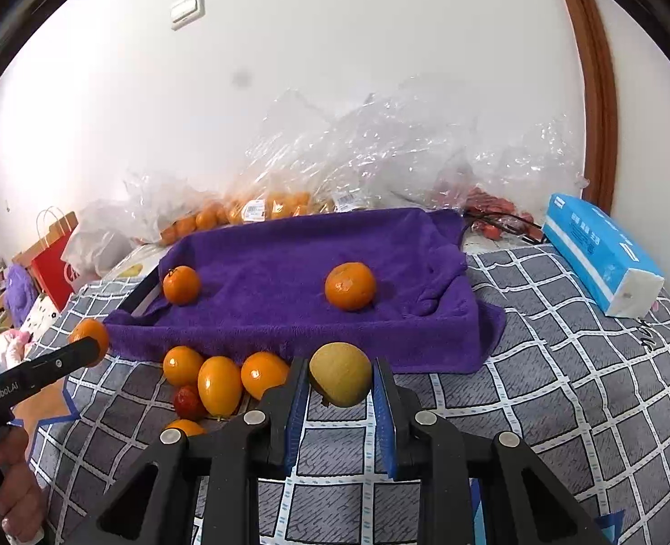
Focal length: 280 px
In this picture, how far from the camera is point column 288, row 300? A rough figure will do. Spell it out.

Two hundred fifty-two millimetres

How far is the purple-towelled tray @ column 290, row 258 away from the yellowish fruit @ column 340, row 373? A rough figure will do. Spell it out.

Two hundred thirty-five millimetres

what depth is the yellowish fruit @ column 340, row 373 at
A rough figure will do. Spell it out.

One hundred four millimetres

i need the depth for the purple-towelled tray @ column 290, row 258
A rough figure will do. Spell it out.

Three hundred twenty-six millimetres

Please report the distance between the lens and point column 469, row 331. A rough figure will do. Spell it out.

One hundred fifty-five millimetres

Roughly how far is point column 413, row 118 from point column 469, row 331 in the actual scene? A rough figure will do. Spell it out.

Two hundred thirty-five millimetres

